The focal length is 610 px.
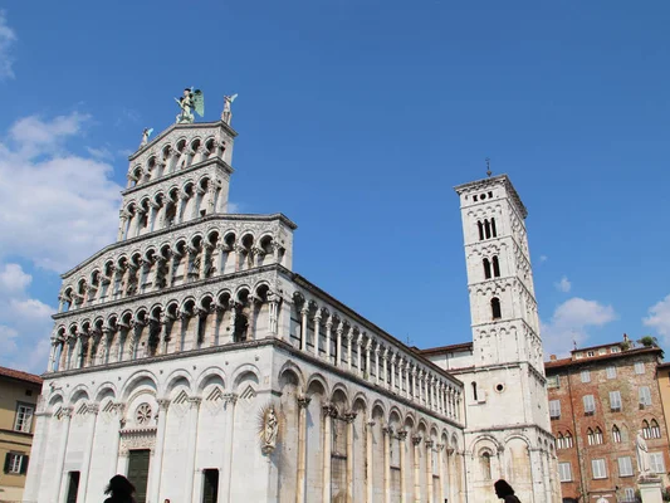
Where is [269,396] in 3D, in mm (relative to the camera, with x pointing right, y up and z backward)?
(-2807, -6231, -26231)

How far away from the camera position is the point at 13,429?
1539 inches

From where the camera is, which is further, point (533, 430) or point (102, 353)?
point (533, 430)

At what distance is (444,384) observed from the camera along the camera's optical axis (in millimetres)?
48228

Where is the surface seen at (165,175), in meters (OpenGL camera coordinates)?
(-10.19, 4.56, -36.68)

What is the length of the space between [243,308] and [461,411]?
27726 mm

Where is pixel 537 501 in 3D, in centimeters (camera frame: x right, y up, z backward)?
(1480, -1825, -4473)

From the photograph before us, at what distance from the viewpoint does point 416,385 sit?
4310cm

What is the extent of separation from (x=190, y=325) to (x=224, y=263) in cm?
353

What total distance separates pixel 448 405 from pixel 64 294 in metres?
29.1

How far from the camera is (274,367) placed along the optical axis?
2684cm

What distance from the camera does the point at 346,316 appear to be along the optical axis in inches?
1374

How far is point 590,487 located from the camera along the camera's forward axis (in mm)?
52336

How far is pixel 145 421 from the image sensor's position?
98.4ft

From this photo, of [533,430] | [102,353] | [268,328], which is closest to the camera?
[268,328]

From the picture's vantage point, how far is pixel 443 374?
158 feet

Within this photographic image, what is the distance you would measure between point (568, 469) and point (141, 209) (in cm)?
4259

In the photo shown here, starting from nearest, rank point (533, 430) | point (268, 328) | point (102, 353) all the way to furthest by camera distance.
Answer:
point (268, 328) < point (102, 353) < point (533, 430)

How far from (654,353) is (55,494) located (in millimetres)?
47257

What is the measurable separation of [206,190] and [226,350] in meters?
10.5

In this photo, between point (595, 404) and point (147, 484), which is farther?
point (595, 404)

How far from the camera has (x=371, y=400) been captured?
116 feet

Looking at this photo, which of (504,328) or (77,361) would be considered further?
(504,328)
